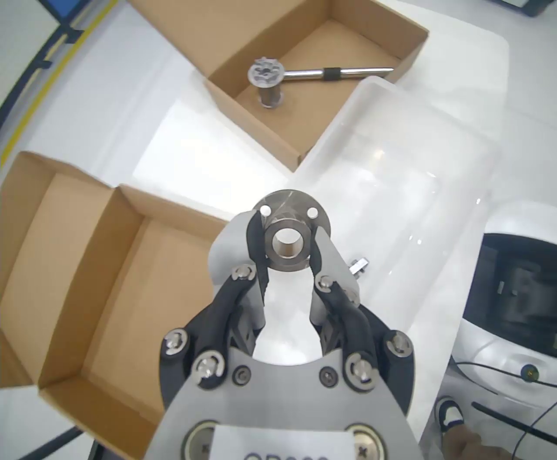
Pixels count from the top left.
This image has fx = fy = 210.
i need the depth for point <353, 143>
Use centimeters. Point <353, 143> has a depth from the camera of 35.0 centimeters.
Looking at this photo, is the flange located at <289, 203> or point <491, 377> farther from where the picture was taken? Between the flange located at <289, 203> and point <491, 377>, the more distant from the lens is point <491, 377>.
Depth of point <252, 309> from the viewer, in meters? Point <252, 309> sits 0.096 meters from the camera.
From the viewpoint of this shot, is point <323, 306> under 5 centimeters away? nope
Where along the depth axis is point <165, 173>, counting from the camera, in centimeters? The range from the camera to point <165, 173> is 37.5 centimeters.
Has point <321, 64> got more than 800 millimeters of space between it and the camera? nope
